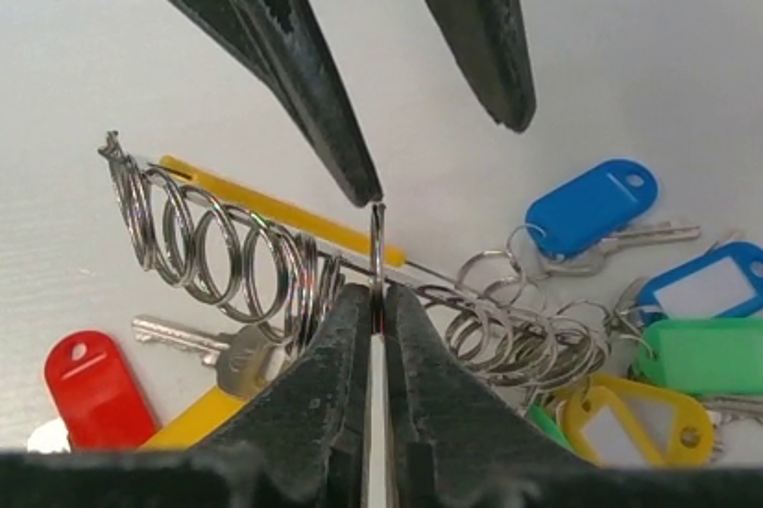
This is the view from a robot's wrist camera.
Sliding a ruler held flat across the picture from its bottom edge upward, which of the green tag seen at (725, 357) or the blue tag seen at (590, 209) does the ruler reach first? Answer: the green tag
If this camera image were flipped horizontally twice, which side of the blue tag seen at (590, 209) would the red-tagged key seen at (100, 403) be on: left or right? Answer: left
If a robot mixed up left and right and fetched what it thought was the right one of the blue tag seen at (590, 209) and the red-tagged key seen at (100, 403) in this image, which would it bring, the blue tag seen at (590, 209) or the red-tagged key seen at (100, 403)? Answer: the red-tagged key
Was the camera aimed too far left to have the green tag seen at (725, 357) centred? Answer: yes
